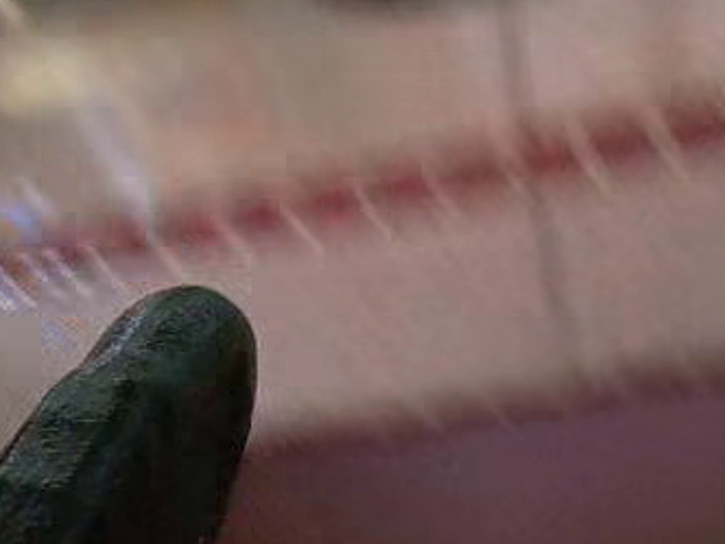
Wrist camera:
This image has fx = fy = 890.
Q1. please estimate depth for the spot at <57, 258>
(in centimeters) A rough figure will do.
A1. 25 centimeters

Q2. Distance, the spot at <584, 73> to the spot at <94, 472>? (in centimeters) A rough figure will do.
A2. 20 centimeters

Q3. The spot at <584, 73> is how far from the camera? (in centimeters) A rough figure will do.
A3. 24 centimeters

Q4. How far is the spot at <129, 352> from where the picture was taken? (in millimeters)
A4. 86 millimeters

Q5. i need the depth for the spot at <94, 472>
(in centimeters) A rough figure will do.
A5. 7 centimeters

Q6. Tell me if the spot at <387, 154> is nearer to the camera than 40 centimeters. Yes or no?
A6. Yes

